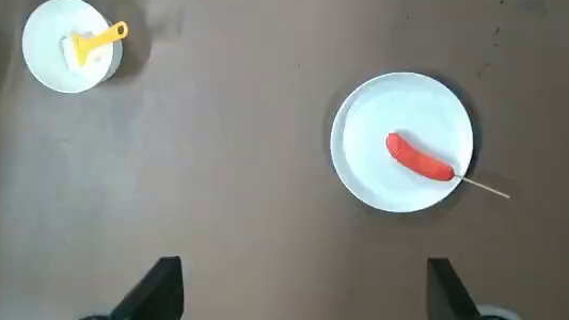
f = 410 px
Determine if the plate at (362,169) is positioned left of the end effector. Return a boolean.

False

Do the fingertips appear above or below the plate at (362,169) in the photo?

Below

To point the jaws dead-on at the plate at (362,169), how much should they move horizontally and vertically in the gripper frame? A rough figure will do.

0.05 metres to the right, then 0.06 metres down

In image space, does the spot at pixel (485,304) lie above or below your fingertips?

Below

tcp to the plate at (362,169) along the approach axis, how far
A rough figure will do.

~0.39 metres

